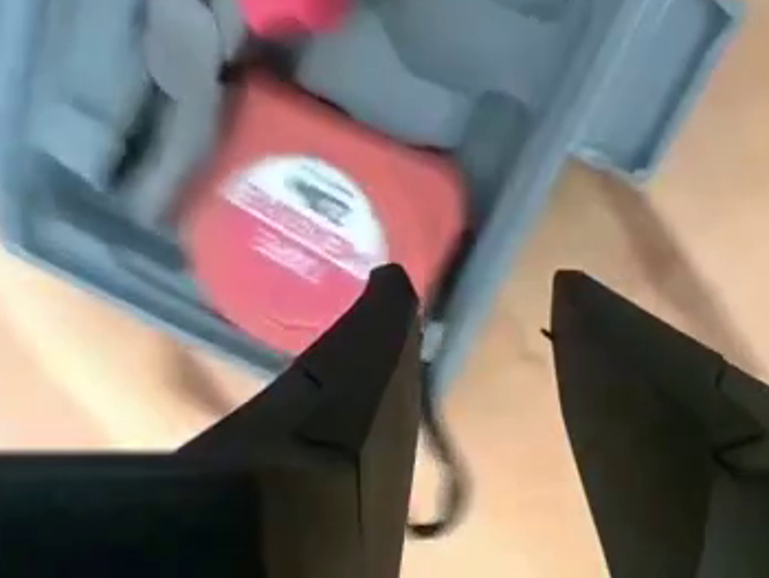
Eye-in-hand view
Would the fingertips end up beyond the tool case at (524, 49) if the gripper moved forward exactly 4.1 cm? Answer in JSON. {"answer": false}
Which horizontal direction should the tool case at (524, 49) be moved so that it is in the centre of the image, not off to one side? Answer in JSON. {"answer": "left"}
